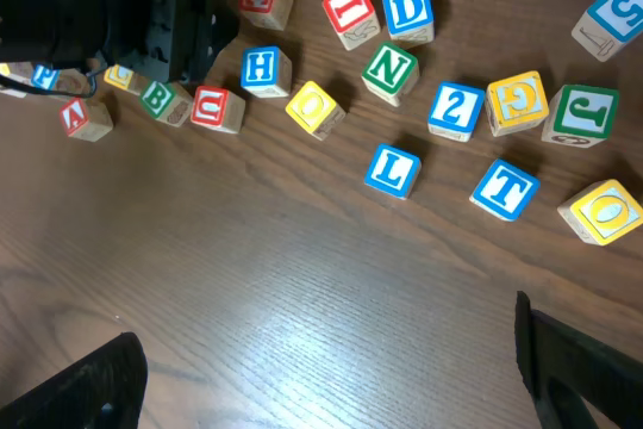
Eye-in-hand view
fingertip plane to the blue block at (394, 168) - 7.2 inches
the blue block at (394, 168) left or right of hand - right
